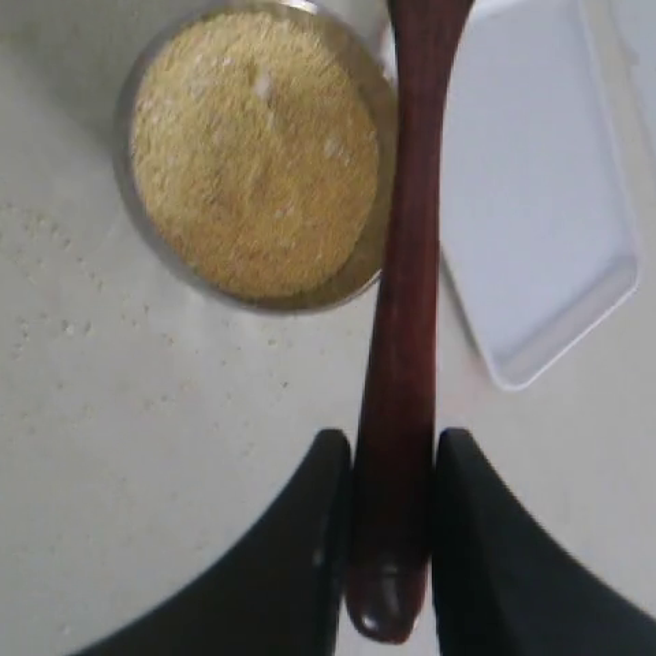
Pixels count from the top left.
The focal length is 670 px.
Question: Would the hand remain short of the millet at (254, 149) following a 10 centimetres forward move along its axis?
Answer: Yes

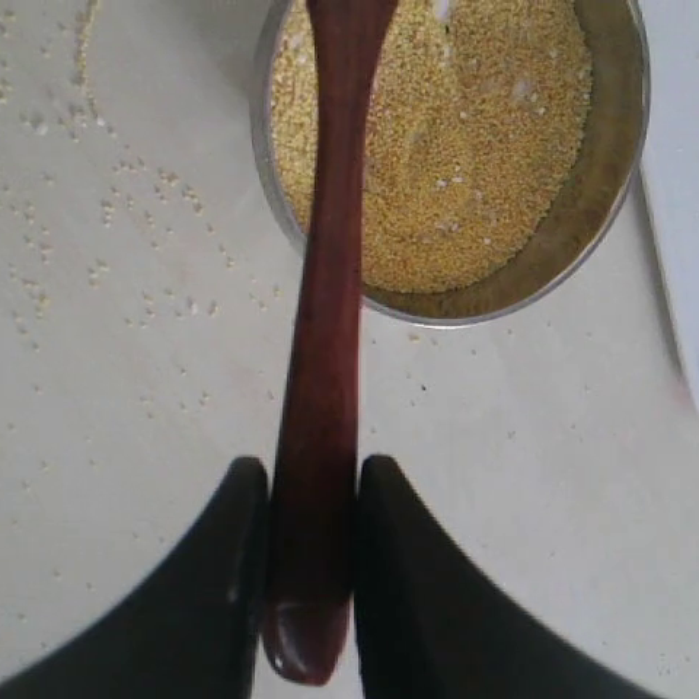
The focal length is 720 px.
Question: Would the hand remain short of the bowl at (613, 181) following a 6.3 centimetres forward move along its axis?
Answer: Yes

